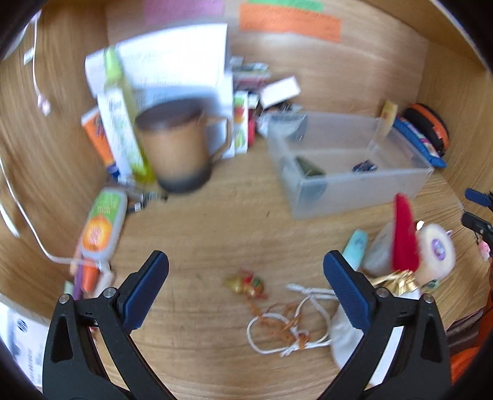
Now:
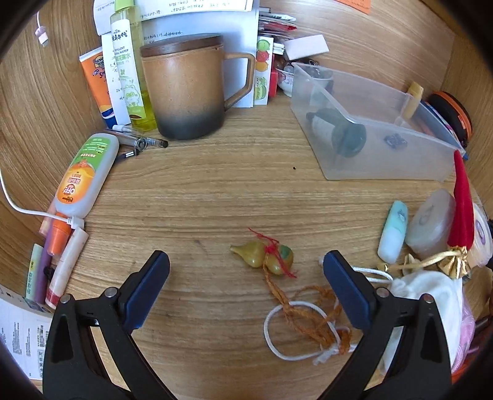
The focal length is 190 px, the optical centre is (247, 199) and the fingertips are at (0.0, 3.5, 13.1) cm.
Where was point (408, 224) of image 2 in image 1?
[366, 249]
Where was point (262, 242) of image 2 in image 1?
[242, 276]
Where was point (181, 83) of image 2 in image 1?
[173, 154]
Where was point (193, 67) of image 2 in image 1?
[180, 140]
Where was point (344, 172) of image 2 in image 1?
[308, 213]
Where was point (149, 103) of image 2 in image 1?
[147, 161]
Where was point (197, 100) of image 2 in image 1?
[187, 165]
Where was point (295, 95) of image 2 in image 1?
[270, 144]
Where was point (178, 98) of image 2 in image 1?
[172, 166]
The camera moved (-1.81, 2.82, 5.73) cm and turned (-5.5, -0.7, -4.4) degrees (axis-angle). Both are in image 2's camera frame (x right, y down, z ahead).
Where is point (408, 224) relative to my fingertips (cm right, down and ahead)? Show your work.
In image 1: (366, 249)
Lens distortion: too large to triangulate
Estimated depth ≈ 14.0 cm
Right of the camera ≈ 16.4 cm
Down from the camera ≈ 2.6 cm
Offset = (right, down, depth) - fingertips = (16.4, 2.6, 14.0) - (0.0, 3.5, 13.1) = (16.4, -0.9, 0.9) cm
Would closing now pinch that exact spot? no
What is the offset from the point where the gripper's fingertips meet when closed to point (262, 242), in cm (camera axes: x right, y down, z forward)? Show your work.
In image 1: (242, 276)
Lens distortion: too large to triangulate
Estimated depth ≈ 12.5 cm
Right of the camera = (x - centre x) × depth / focal length = (262 - 247) × 12.5 / 190 = 1.0 cm
Down from the camera = (y - centre y) × depth / focal length = (242 - 199) × 12.5 / 190 = 2.8 cm
Offset = (right, down, depth) - fingertips = (1.0, 2.8, 12.5) - (0.0, 3.5, 13.1) = (1.0, -0.7, -0.6) cm
Would closing now pinch that exact spot? yes
